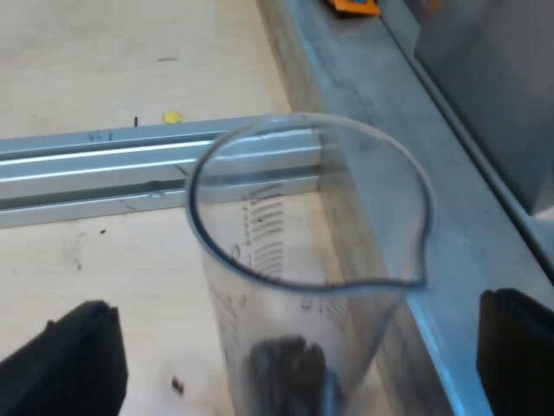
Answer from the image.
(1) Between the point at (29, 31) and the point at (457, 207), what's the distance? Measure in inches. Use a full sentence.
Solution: Going straight from the point at (29, 31) to the point at (457, 207) covers 12.7 inches.
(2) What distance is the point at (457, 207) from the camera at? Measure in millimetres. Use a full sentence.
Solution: Along the camera's viewing axis, the point at (457, 207) is 197 millimetres out.
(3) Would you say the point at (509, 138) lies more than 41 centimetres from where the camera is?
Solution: no
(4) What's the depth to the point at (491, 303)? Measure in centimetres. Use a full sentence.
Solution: Along the camera's viewing axis, the point at (491, 303) is 11.3 centimetres out.
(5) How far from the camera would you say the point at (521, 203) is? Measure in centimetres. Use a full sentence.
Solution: From where the picture was taken, the point at (521, 203) is about 19.8 centimetres away.
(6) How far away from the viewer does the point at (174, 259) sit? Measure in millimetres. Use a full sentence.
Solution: The z-distance from the camera to the point at (174, 259) is 240 millimetres.
